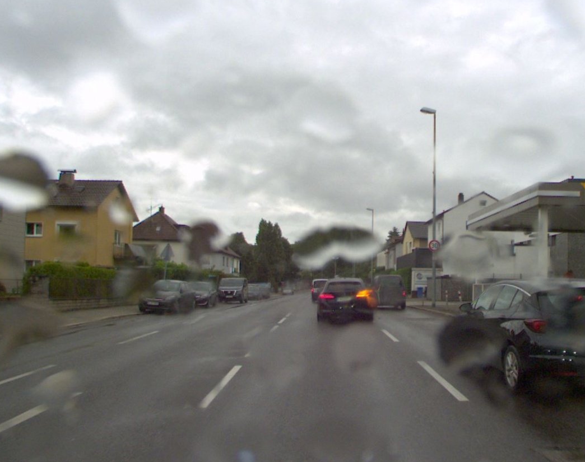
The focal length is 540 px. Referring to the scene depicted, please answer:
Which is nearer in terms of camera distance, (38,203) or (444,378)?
(444,378)

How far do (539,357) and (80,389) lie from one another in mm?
5924

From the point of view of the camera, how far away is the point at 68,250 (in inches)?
1616

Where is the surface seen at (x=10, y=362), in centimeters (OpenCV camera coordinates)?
(-505, 236, 990)

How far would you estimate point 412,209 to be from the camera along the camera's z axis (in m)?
28.1

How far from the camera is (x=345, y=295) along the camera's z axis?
17125mm

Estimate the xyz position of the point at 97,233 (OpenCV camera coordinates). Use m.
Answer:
(-14.36, 0.29, 41.16)

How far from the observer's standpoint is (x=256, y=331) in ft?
48.8

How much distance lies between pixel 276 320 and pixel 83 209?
1061 inches

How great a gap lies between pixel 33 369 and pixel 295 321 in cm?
1048

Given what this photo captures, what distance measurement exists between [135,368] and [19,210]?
23947 mm

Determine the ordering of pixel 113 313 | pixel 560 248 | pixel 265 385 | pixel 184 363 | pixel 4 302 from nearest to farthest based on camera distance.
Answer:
pixel 265 385 → pixel 184 363 → pixel 4 302 → pixel 113 313 → pixel 560 248

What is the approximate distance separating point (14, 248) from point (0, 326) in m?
14.7

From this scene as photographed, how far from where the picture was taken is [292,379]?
25.1 ft

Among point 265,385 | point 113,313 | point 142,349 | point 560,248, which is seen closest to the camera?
point 265,385

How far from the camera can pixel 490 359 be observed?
7.64 metres

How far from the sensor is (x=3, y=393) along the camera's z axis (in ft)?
23.5

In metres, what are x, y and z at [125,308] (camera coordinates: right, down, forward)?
(-7.75, 3.62, 25.68)

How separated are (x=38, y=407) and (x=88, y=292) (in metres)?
20.1

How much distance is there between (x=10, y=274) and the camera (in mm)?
28536

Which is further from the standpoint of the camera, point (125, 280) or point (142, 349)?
point (125, 280)

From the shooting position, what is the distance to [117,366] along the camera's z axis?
360 inches

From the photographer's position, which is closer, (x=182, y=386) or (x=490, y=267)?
(x=182, y=386)
